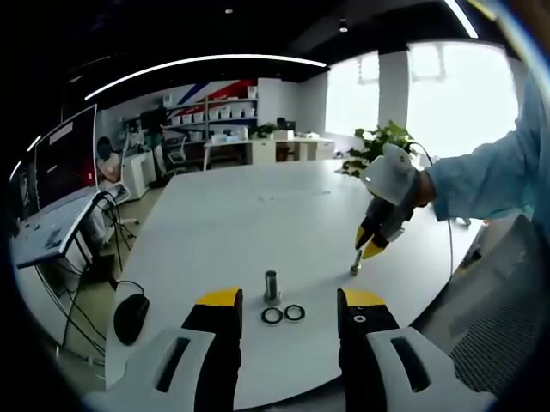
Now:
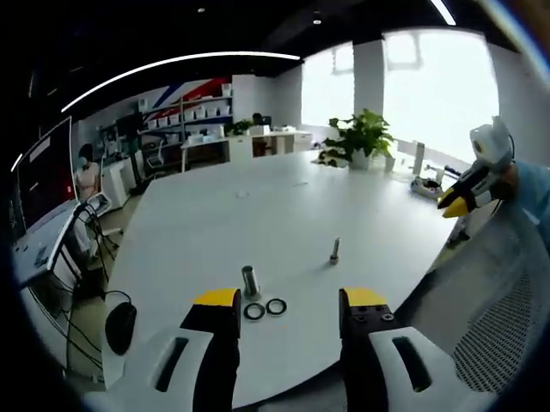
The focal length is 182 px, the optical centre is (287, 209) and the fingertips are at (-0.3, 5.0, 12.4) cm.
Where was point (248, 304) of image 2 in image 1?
[266, 308]
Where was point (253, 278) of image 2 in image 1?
[276, 283]
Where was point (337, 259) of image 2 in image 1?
[357, 270]
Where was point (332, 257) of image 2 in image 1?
[352, 267]
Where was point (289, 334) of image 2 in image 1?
[305, 340]
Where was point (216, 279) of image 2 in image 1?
[231, 278]
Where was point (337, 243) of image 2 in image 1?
[359, 254]
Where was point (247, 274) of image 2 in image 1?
[270, 278]
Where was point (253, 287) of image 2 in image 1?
[274, 292]
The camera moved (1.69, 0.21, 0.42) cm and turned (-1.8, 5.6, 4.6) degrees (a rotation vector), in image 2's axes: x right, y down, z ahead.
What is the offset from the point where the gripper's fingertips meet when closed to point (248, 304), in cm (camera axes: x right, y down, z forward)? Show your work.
In image 1: (266, 308)
Lens distortion: too large to triangulate
Estimated depth: about 27.5 cm
Right of the camera: about -6.7 cm
Down from the camera: about 16.1 cm
From the fingertips = (right, down, depth) - fingertips = (-6.7, 16.1, 27.5) - (-0.3, 5.0, 12.4) = (-6.4, 11.1, 15.1) cm
Between the fingers? no
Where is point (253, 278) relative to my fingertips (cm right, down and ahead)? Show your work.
In image 1: (276, 283)
Lens distortion: too large to triangulate
Estimated depth: about 26.8 cm
Right of the camera: about -5.3 cm
Down from the camera: about 10.8 cm
From the fingertips = (right, down, depth) - fingertips = (-5.3, 10.8, 26.8) - (-0.3, 5.0, 12.4) = (-5.0, 5.8, 14.4) cm
Between the fingers? no
